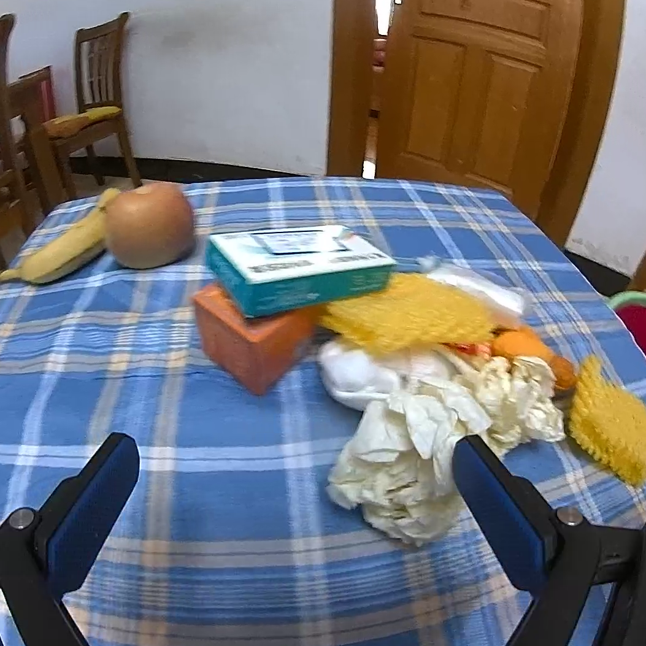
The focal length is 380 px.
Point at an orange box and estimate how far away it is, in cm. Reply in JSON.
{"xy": [257, 350], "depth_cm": 17.3}
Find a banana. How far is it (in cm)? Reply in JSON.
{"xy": [83, 242], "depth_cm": 26.7}
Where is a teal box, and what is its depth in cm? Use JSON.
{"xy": [270, 273], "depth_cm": 16.2}
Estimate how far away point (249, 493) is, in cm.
16.0
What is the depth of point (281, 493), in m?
0.161
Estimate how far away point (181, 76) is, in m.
1.320
